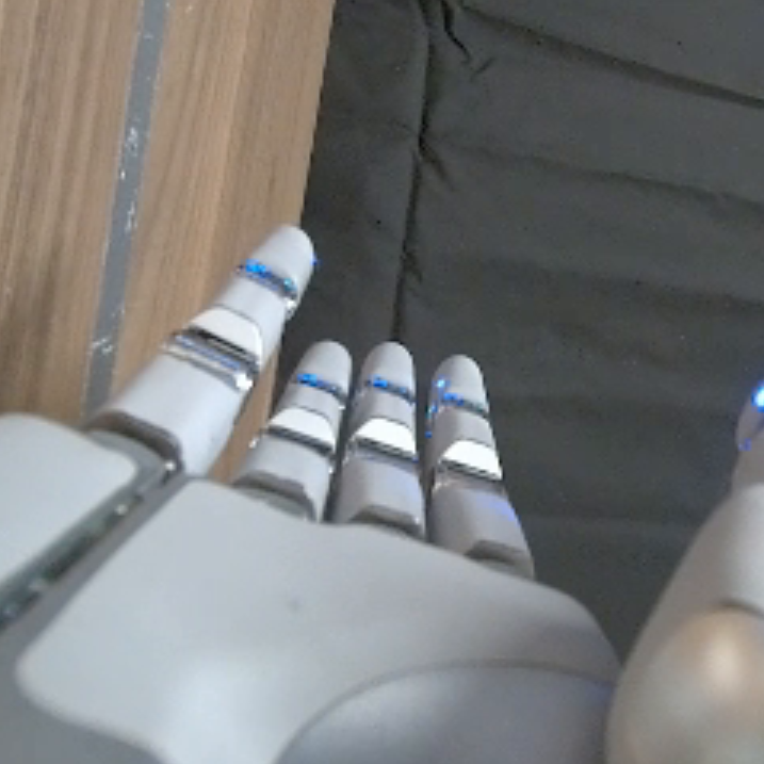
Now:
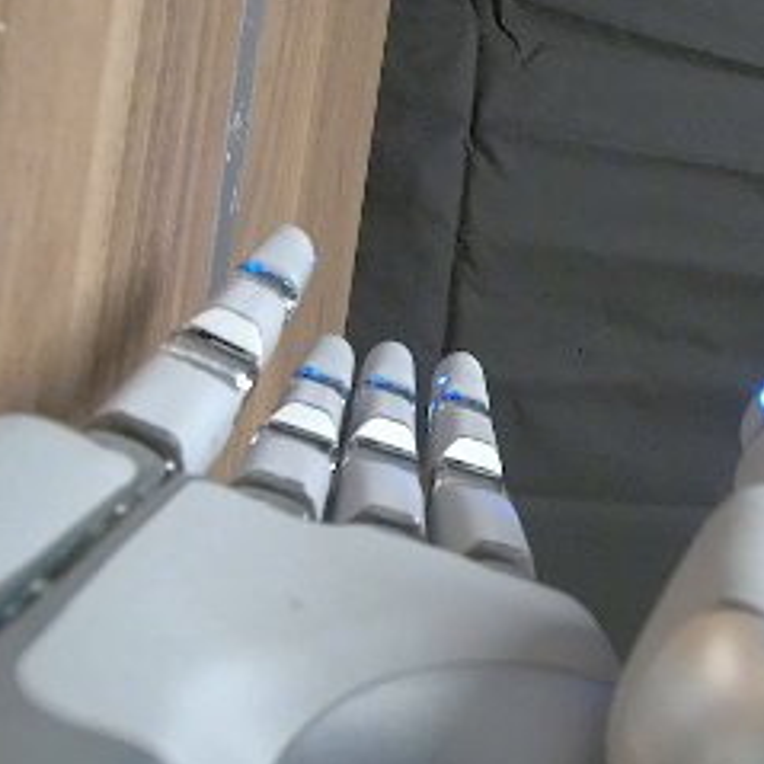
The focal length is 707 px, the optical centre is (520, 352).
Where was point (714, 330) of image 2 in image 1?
[662, 346]
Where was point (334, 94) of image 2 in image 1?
[261, 105]
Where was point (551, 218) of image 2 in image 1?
[500, 231]
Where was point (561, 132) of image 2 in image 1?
[511, 145]
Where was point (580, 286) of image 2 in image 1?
[528, 299]
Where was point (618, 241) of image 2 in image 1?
[567, 255]
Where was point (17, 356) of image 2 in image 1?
out of view
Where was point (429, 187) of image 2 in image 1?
[376, 196]
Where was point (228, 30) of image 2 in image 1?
[119, 45]
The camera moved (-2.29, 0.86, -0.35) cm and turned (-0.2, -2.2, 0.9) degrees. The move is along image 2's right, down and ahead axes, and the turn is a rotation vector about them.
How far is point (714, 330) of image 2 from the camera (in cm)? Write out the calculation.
Match in image 1: (662, 346)
Lens distortion: small
Without the rotation = (662, 346) rotated by (0.2, 2.2, -0.9) degrees = (690, 341)
Disparity in x = 690 − 714 = -24 px
Pixels from centre = 690 − 520 = 170 px
Depth = (focal length × move right − pixels from centre × move ahead) / disparity = (707 × (-2.29) − 170 × (-0.35)) / (-24) = (-1619.03 − (-59.5)) / (-24) = -1559.53 / (-24) = 65.0 cm
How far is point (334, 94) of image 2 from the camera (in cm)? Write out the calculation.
Match in image 1: (261, 105)
Lens distortion: small, but non-square pixels can throw off triangulation
Depth by eye ≈ 37.3 cm
